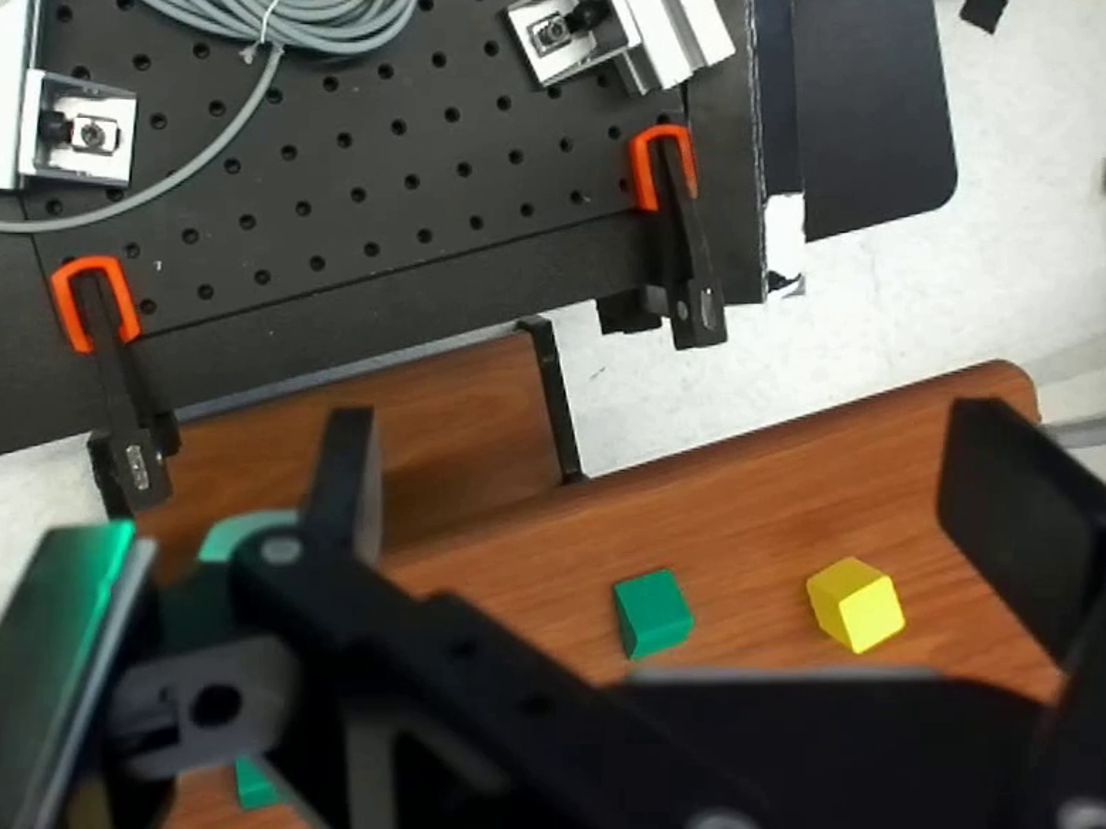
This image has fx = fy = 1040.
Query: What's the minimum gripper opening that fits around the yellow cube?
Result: It measures about 4.2 centimetres.
